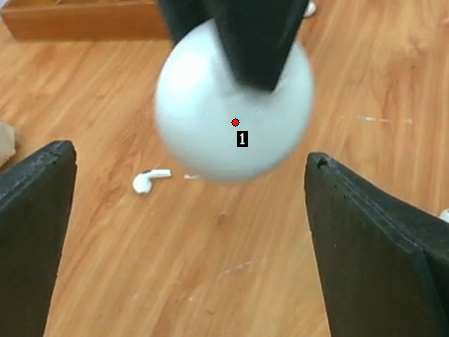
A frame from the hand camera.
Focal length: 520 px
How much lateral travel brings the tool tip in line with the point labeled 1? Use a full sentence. Taken left-right from the claw, the point labeled 1 is located 0.5 inches to the right.
